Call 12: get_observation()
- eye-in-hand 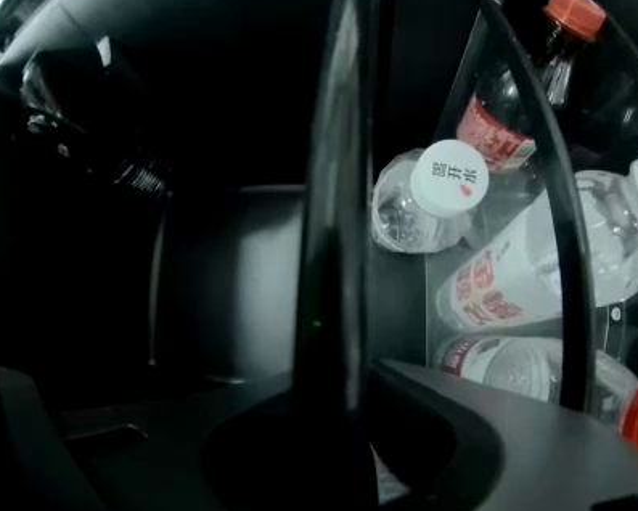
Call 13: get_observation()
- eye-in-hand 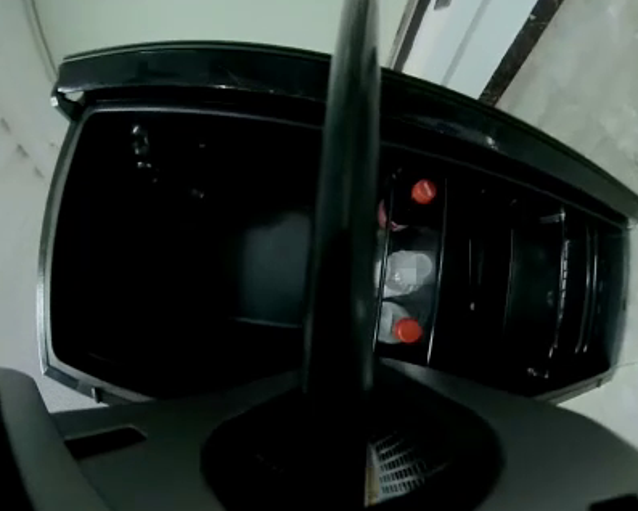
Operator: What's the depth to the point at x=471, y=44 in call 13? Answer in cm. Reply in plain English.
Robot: Maybe 69.8 centimeters.
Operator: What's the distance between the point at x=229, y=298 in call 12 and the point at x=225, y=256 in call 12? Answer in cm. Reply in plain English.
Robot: approx 6.2 centimeters
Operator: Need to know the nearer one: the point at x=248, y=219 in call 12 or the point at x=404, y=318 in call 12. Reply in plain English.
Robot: That's the point at x=404, y=318 in call 12.
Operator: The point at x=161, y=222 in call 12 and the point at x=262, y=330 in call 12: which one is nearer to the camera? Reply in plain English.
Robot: Pretty sure it's the point at x=262, y=330 in call 12.
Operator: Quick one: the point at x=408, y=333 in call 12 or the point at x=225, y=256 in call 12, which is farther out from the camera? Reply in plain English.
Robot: My answer is the point at x=225, y=256 in call 12.
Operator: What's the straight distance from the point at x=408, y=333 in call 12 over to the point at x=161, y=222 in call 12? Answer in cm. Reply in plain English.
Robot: They're about 42.9 centimeters apart.
